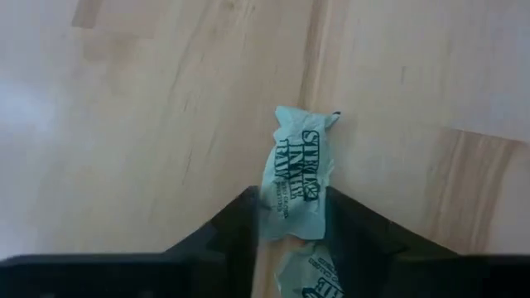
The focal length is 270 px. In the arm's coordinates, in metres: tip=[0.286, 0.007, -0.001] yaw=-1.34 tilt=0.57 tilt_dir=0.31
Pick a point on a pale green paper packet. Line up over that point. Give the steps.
Pale green paper packet: pixel (299, 166)
Where the gripper would land: (292, 198)
Error right in the picture ≈ 0.003 m
Error up in the picture ≈ 0.011 m
Picture right, in the arm's axes = (cos(yaw), sin(yaw)) = (cos(-1.34), sin(-1.34)) = (0.229, -0.973)
Picture up, in the arm's axes = (-sin(yaw), cos(yaw)) = (0.973, 0.229)
Move = error right * picture right + error up * picture up = 0.003 * (0.229, -0.973) + 0.011 * (0.973, 0.229) = (0.011, 0.000) m
Goal = tip + move = (0.286, 0.007) + (0.011, 0.000) = (0.297, 0.007) m
Length of the move = sqrt(0.011^2 + 0.000^2) = 0.011 m
Already lined up (within 0.02 m)? 0.011 < 0.02, so yes
